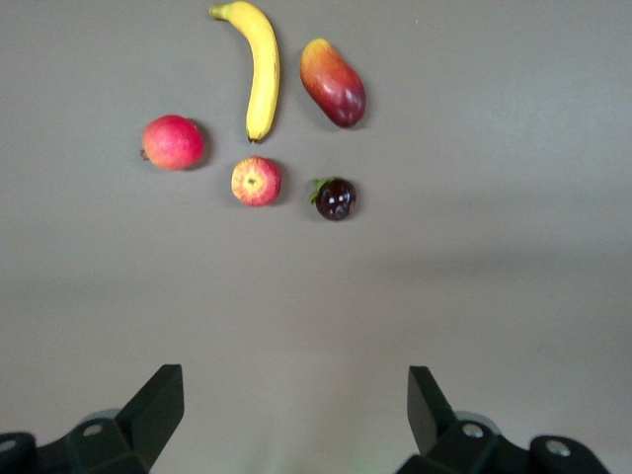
For the tool tip to get to the apple, move it 7.5 cm left, 11.0 cm up and 36.3 cm forward.
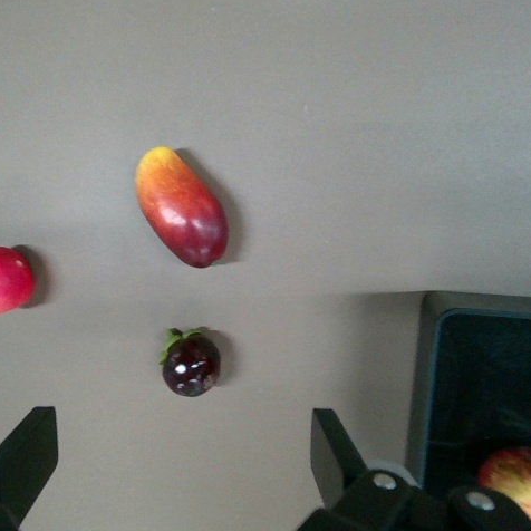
For the tool tip to get to the apple, move it 25.5 cm right, 12.0 cm down and 16.2 cm forward.
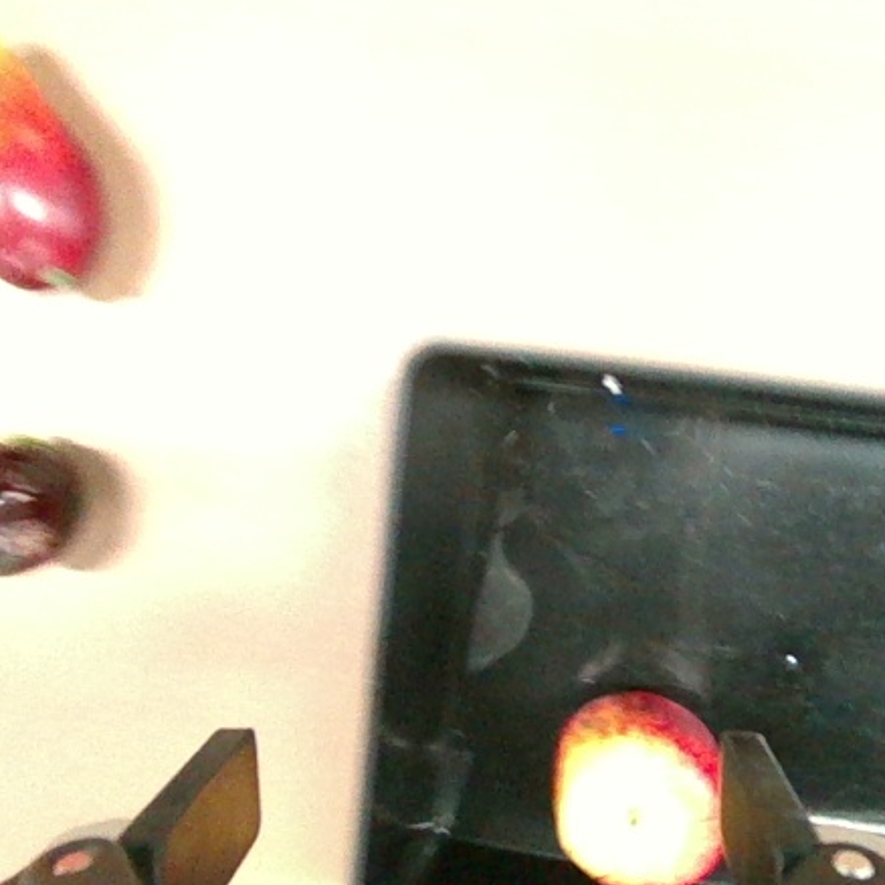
For the tool tip to get to the apple, move it 4.7 cm right, 6.8 cm down and 12.3 cm forward.
